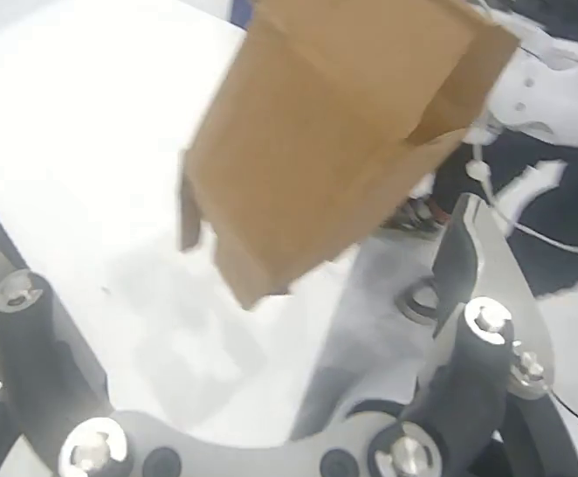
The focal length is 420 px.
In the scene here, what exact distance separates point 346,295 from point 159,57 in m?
0.896

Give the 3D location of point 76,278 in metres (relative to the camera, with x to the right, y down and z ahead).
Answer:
(-0.208, 0.040, 0.401)

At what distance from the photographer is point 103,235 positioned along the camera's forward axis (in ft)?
1.415

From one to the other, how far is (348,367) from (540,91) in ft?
3.153

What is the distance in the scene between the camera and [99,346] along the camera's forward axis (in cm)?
37.6

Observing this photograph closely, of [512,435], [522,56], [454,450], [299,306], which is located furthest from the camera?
[299,306]

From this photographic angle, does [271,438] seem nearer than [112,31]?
Yes

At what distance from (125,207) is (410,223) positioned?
3.613ft

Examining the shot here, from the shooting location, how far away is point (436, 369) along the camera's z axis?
85 mm

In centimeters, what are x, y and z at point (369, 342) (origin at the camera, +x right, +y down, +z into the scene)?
(22.1, 28.2, 121.9)

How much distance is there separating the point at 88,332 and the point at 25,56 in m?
0.421

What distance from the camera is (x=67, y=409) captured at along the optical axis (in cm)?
6.6

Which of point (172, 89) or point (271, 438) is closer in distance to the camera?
point (271, 438)

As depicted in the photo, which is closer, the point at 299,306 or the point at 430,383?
the point at 430,383

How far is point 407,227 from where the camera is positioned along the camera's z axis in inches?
55.49

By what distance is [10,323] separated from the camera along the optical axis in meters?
0.070

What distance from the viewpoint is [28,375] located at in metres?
0.067

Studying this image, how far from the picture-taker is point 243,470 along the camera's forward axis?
0.064m

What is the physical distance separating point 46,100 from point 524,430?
59.3cm

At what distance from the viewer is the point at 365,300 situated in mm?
1295

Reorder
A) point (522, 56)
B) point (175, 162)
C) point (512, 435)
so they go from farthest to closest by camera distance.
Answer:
point (175, 162), point (522, 56), point (512, 435)

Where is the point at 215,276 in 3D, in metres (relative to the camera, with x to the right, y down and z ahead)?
(-0.077, 0.039, 0.441)

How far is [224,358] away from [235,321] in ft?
0.124
